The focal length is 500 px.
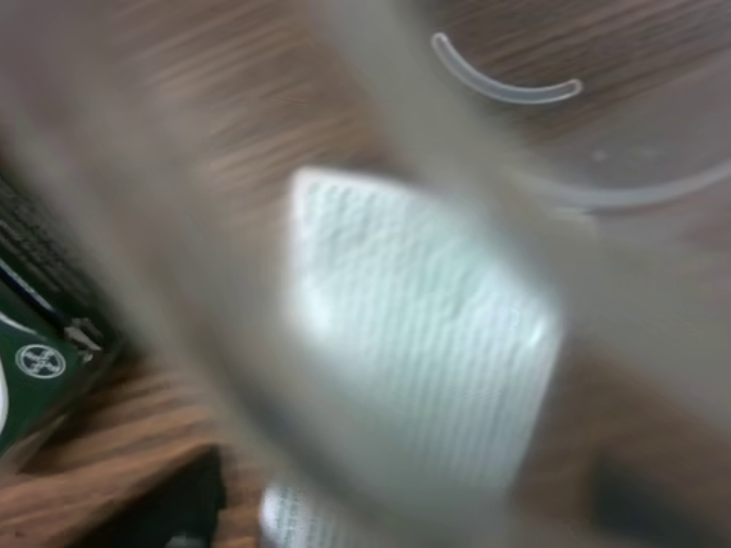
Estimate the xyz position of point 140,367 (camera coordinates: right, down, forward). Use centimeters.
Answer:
(-5.5, 2.3, 12.6)

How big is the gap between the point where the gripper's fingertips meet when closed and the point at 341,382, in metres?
0.023

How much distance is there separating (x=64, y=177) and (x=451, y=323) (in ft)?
0.302

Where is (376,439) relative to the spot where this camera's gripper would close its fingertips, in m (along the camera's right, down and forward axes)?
(-0.004, 0.004, 0.018)

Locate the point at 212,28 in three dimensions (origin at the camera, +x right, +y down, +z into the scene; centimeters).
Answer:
(-3.1, -5.0, 10.4)

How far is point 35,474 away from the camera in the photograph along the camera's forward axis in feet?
0.448

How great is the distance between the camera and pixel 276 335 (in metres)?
0.114

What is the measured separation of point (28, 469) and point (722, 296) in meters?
0.178

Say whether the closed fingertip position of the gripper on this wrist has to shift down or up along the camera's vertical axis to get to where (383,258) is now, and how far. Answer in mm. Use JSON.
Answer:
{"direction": "up", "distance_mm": 37}

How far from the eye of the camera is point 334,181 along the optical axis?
0.106m

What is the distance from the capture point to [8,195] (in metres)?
0.108

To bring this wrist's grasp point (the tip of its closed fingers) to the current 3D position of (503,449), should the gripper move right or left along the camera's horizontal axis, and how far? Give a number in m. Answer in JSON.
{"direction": "right", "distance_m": 0.024}

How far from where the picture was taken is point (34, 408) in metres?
0.099

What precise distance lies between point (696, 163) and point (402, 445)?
89mm

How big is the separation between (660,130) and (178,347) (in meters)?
0.119

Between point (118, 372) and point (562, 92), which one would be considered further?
point (118, 372)

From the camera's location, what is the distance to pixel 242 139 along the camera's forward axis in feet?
0.357

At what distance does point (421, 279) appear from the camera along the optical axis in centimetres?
10.4

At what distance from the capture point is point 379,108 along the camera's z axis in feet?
0.341

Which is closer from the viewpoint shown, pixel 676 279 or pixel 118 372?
pixel 676 279

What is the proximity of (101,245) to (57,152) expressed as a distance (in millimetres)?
22

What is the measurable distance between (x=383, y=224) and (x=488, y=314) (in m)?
0.029

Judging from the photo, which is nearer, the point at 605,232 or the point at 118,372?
the point at 605,232

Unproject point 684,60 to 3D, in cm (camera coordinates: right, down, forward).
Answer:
(6.4, -4.3, 9.4)

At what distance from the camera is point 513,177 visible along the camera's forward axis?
0.103 m
